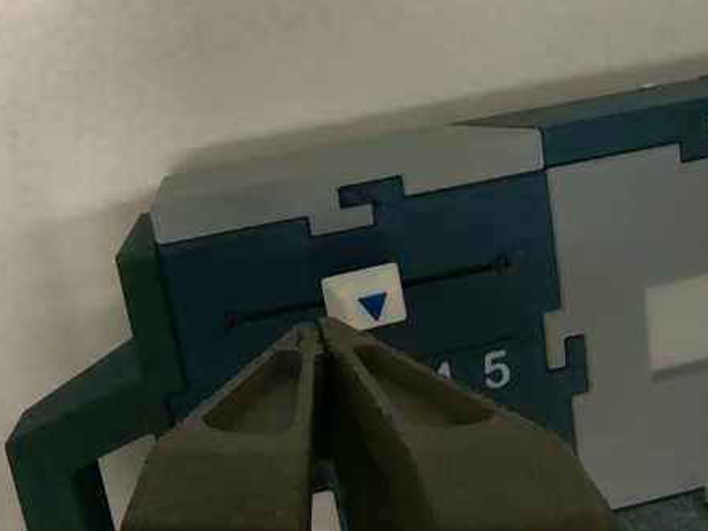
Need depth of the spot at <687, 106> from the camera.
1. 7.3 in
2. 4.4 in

1.

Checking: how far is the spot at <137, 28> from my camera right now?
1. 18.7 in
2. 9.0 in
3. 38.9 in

2.

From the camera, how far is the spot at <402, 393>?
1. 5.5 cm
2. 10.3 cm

2.

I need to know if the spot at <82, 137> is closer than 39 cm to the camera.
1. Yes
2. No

1.

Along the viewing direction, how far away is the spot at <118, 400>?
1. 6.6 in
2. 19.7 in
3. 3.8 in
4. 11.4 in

1.

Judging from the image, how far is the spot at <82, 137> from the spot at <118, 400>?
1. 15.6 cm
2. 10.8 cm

2.

